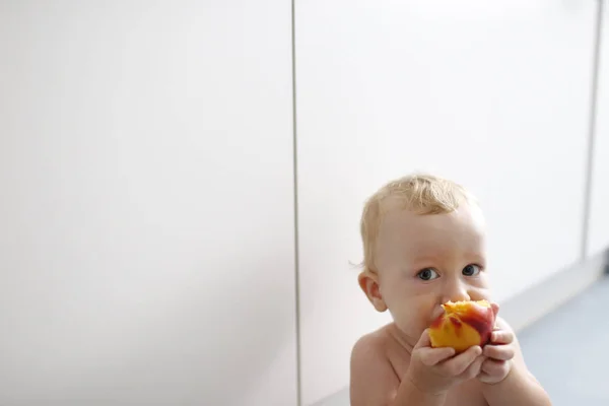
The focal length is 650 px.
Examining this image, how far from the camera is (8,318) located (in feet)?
1.77

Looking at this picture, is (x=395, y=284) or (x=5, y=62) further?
(x=395, y=284)

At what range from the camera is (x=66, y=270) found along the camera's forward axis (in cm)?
57

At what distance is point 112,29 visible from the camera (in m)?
0.57

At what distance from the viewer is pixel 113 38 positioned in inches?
22.4

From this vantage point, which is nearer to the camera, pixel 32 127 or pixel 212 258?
pixel 32 127

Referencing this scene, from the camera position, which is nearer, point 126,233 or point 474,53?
point 126,233

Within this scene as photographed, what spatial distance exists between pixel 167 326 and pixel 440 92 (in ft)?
1.74

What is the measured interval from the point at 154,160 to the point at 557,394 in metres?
0.75

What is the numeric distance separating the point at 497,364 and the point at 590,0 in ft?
3.27

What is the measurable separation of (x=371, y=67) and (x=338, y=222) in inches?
8.1

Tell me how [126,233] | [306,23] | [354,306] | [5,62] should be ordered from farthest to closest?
[354,306] → [306,23] → [126,233] → [5,62]

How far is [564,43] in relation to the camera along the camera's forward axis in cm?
124

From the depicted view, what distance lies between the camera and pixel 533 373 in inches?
43.0

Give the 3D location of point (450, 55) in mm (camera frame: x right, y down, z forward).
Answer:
(216, -219, 962)

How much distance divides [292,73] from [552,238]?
78 centimetres

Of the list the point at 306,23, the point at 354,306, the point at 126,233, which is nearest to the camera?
the point at 126,233

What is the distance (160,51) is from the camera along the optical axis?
1.99 feet

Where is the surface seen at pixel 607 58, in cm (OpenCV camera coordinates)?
(67, -32, 142)

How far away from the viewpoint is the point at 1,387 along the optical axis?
55cm

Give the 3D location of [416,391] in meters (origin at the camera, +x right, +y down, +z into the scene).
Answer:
(0.11, 0.18, 0.61)

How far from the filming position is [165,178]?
630 millimetres

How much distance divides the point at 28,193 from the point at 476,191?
72 centimetres
